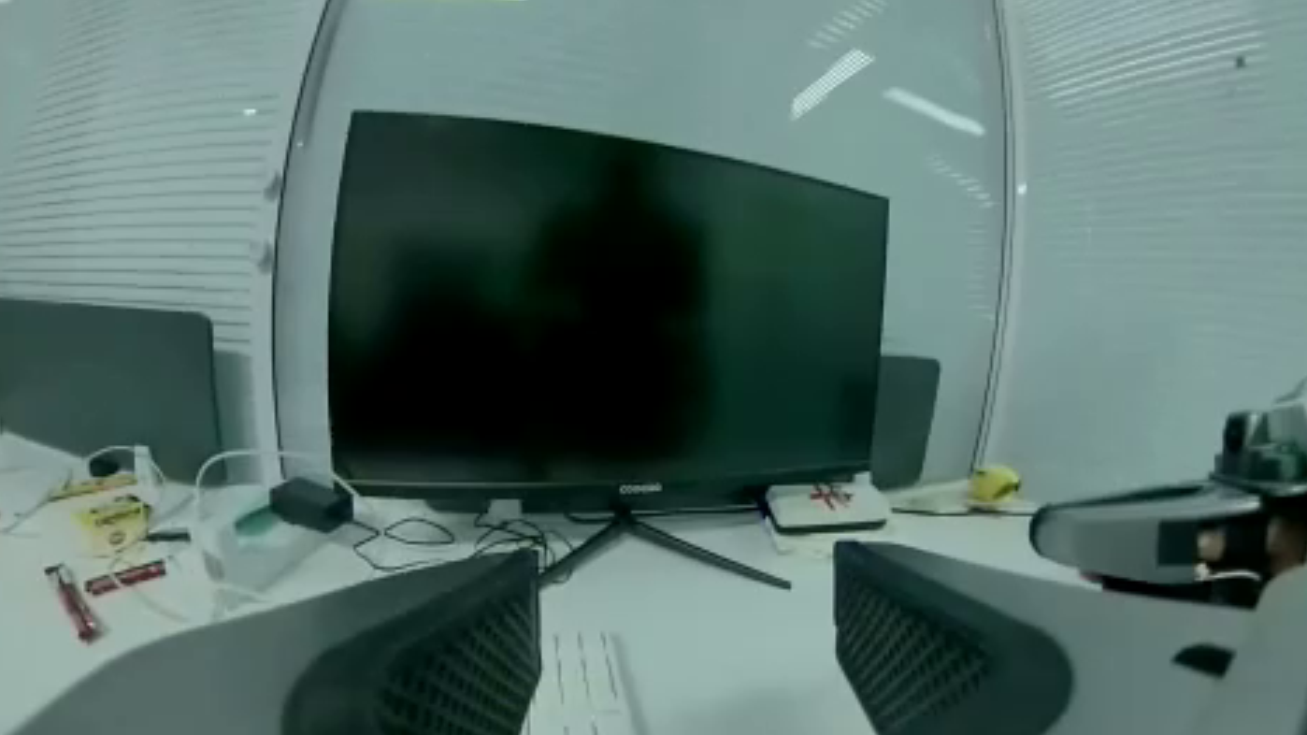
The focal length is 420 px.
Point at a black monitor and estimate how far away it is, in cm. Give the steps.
Pixel: (570, 318)
Opposite edges: (586, 505), (622, 139)
Size in the image = sqrt((622 - 586)^2 + (505 - 139)^2) = 368 px
Real size: about 36.9 cm
Depth = focal length * real size / size in the image = 420 * 36.9 / 368 = 42.1 cm
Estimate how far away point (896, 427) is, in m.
0.680
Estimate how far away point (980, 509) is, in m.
0.649
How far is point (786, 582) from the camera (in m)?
0.442
